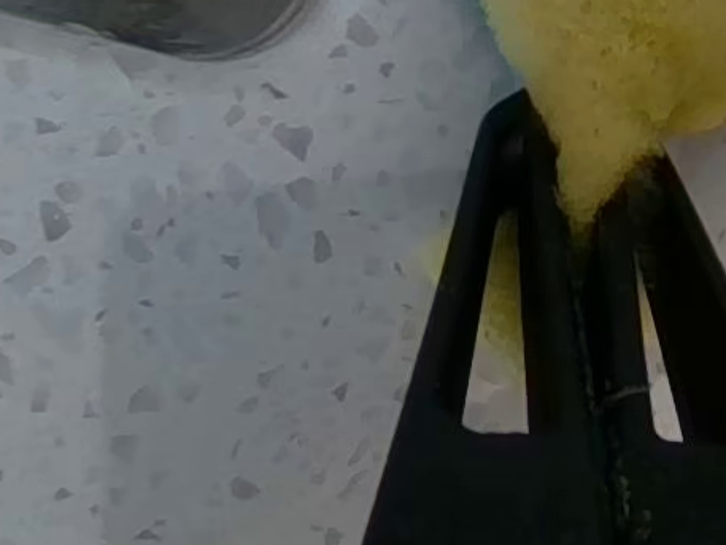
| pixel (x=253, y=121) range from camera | 0.125 meters |
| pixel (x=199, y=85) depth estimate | 0.123 meters |
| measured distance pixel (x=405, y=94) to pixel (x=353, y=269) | 0.023 meters |
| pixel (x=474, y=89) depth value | 0.128 meters |
